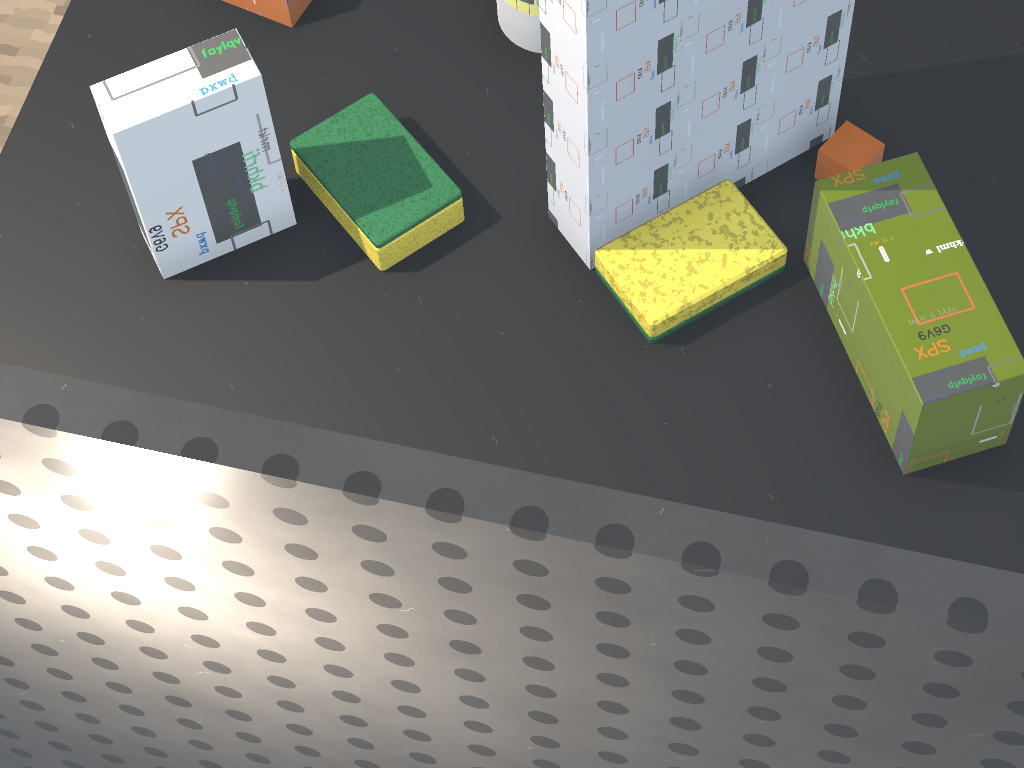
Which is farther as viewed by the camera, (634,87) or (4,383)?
(634,87)

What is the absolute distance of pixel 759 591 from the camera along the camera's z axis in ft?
2.089

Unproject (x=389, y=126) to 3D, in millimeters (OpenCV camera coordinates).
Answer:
(-83, -174, 1377)

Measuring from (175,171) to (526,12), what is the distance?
0.287m

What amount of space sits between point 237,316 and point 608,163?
272mm

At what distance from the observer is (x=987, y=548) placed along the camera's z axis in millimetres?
1241

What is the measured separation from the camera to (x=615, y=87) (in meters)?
1.200

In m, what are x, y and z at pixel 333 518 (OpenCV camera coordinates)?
(-0.059, 0.044, 0.671)

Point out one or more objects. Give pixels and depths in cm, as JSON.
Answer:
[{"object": "box", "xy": [913, 313], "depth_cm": 122.0}]

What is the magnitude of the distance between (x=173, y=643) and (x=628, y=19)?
500 mm

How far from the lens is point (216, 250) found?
4.472ft

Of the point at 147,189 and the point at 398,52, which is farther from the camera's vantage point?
the point at 398,52

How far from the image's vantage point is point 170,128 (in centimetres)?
124.2

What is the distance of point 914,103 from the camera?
141.0cm

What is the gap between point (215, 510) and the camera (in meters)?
0.690

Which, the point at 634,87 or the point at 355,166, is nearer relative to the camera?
the point at 634,87

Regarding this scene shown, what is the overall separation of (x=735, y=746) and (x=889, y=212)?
0.573 m

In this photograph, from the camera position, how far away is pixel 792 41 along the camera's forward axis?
1.272m
